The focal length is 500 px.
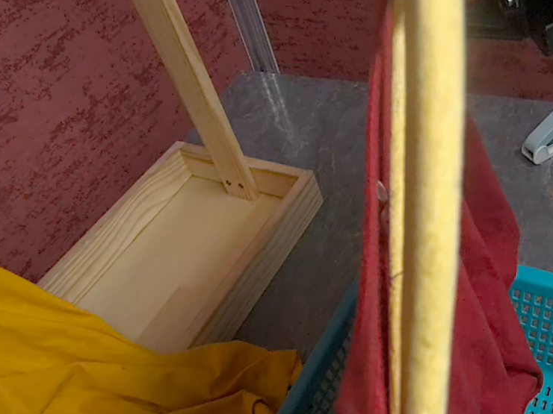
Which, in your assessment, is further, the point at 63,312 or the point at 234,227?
the point at 234,227

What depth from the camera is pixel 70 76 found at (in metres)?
0.77

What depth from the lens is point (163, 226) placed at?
0.78m

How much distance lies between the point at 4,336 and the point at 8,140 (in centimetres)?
26.2

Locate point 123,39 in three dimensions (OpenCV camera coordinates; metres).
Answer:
(-0.193, -0.206, 0.829)

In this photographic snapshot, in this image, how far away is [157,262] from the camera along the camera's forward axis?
0.74 meters

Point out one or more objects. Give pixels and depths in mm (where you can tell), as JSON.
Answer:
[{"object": "wooden hanger", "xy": [432, 165]}, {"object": "gray stapler", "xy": [543, 137], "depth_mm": 647}]

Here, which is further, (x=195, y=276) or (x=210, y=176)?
(x=210, y=176)

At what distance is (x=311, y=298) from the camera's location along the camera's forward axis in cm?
62.1

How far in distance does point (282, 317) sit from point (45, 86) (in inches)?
15.51

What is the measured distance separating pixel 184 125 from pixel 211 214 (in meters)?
0.22

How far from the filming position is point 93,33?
0.79 metres

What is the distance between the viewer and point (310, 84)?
95.8 centimetres

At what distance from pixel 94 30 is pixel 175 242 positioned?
27.5 centimetres

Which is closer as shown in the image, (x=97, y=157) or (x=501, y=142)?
(x=501, y=142)

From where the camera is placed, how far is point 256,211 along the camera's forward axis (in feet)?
2.47

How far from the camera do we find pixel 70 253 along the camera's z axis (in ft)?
2.37

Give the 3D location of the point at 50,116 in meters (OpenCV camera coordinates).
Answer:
(-0.264, -0.095, 0.755)
